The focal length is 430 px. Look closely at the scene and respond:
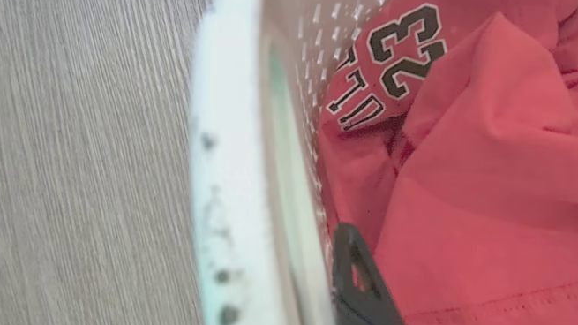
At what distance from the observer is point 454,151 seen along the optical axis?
0.134 metres

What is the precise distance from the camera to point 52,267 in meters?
0.307

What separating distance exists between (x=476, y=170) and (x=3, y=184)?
31.8 cm

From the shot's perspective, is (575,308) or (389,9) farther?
(389,9)

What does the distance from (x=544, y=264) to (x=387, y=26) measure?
106 mm

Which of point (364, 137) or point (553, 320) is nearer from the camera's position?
point (553, 320)

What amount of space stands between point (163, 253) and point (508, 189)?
0.240 m

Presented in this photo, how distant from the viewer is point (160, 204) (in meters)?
0.310

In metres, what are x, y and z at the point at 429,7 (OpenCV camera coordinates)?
(0.055, -0.061, 0.167)

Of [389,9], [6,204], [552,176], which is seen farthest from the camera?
[6,204]

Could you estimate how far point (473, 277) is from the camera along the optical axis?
0.140 metres

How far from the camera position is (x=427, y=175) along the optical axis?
0.467 ft

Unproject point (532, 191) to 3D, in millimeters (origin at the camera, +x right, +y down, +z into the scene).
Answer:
(78, 9, 132)

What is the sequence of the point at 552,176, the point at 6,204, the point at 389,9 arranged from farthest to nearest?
the point at 6,204 > the point at 389,9 > the point at 552,176

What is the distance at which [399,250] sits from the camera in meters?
0.146

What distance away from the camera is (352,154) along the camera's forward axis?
18.2 cm

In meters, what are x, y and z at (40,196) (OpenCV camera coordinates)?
(-0.174, 0.024, 0.313)

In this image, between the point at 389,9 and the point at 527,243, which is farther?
the point at 389,9

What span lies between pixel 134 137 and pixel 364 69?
0.654ft

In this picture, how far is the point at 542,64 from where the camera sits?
0.436ft

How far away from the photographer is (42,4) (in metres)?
0.331

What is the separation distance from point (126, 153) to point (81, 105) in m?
0.048

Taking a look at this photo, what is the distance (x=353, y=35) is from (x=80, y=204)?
0.234 m
